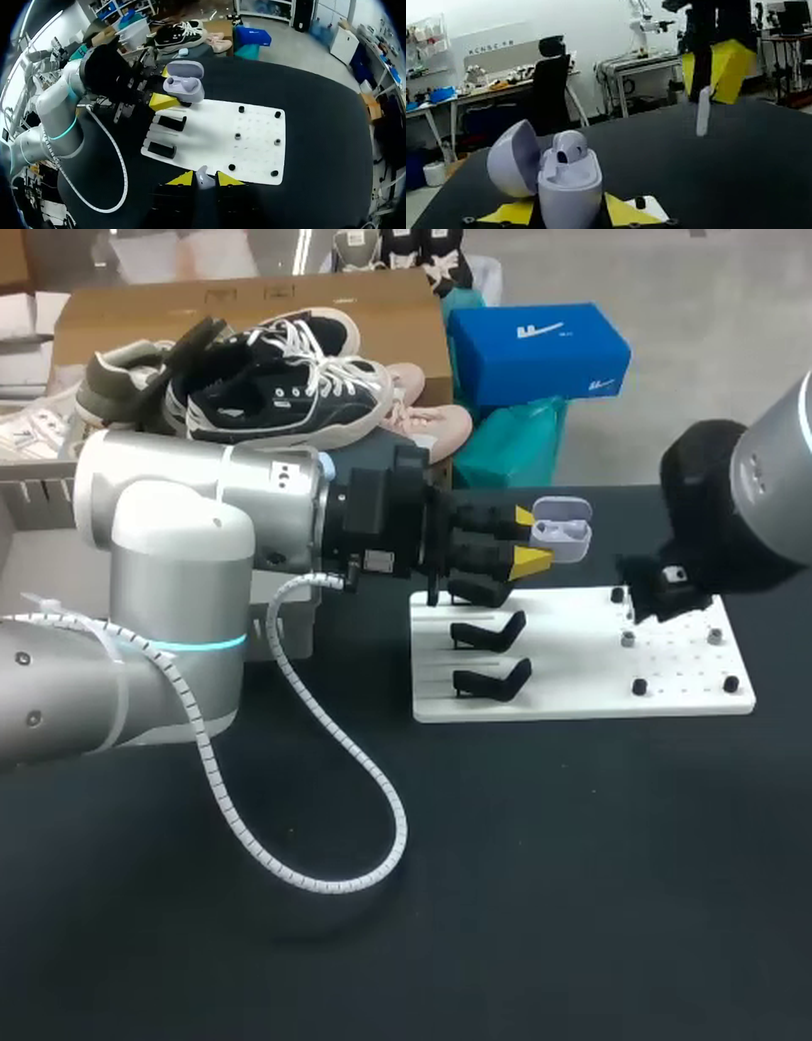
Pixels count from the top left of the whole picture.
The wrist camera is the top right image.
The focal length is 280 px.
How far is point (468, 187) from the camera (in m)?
0.443
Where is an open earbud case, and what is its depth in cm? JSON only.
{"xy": [569, 192], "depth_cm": 9.2}
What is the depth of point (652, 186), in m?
0.338
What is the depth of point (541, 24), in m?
3.064
